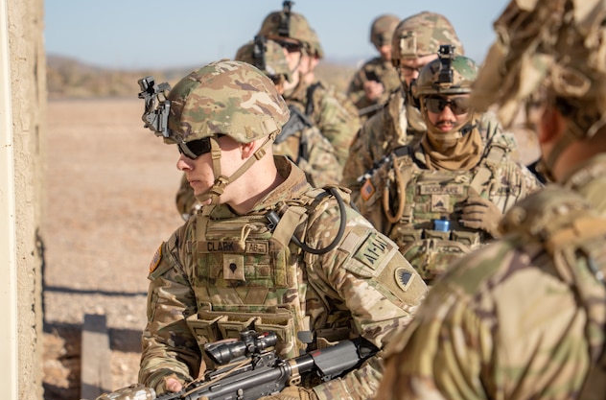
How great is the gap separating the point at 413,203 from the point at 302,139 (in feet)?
7.04

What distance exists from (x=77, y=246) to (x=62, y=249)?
0.38 meters

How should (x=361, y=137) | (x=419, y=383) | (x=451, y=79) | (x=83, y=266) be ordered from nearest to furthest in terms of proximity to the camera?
(x=419, y=383), (x=451, y=79), (x=361, y=137), (x=83, y=266)

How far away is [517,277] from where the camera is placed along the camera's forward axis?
173cm

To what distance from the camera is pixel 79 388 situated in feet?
20.5

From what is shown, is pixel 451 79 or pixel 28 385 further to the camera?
pixel 451 79

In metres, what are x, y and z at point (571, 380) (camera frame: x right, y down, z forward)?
(0.54, 0.36, 1.69)

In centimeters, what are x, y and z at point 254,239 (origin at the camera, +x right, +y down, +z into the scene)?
(-19, 15, 334)

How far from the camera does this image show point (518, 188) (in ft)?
16.5

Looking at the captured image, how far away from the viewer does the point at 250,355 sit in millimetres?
3214

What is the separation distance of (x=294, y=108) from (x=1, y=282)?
162 inches

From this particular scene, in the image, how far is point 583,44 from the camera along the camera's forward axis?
6.02 ft

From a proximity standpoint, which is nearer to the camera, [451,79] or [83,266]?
[451,79]

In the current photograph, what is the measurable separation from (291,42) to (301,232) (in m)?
5.39

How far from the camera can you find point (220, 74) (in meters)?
3.45

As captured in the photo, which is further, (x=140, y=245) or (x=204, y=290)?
(x=140, y=245)

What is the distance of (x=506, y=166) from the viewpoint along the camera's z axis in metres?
5.08

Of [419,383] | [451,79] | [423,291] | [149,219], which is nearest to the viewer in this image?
[419,383]

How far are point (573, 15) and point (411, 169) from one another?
3.36 m

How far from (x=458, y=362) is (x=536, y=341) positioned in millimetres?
162

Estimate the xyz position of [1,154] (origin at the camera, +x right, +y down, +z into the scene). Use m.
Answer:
(-1.17, -0.18, 3.32)

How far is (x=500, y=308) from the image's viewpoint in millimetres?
1705

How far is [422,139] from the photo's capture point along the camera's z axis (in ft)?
17.4
